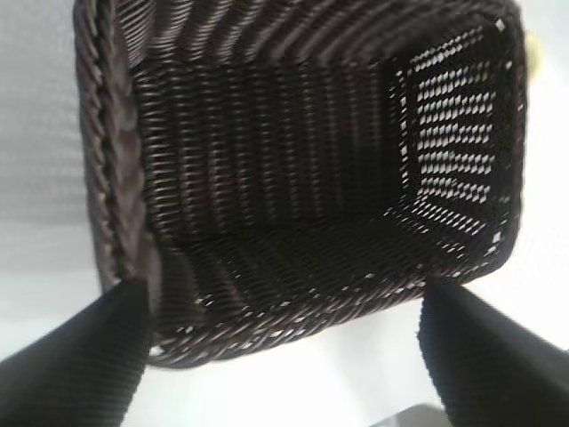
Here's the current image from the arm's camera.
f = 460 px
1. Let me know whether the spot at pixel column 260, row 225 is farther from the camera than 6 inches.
Yes
